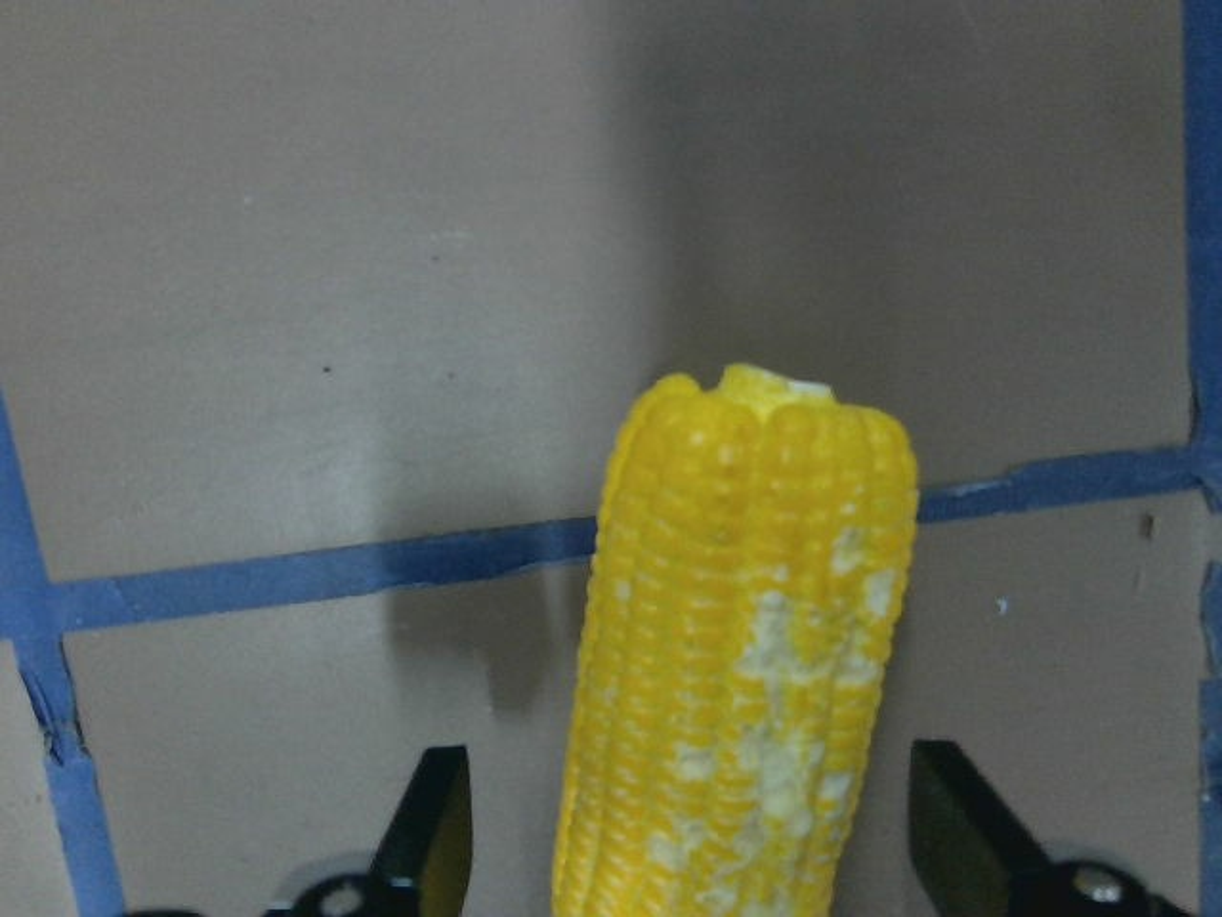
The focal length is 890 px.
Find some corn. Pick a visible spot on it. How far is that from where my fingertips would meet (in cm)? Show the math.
Where the fingertips would meet: at (684, 779), depth ≈ 16.0 cm
Corn: at (757, 514), depth ≈ 12.9 cm
Ahead = object depth - fingertip depth = 12.9 - 16.0 = -3.1 cm
Right of the fingertips ≈ 0.8 cm
Down from the fingertips ≈ -5.0 cm
Straight-line distance = √(ahead² + right² + down²) = √((-3.1)² + 0.8² + (-5.0)²) = 5.9 cm
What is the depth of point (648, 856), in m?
0.139
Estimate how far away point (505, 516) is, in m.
0.174
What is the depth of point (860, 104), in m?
0.164
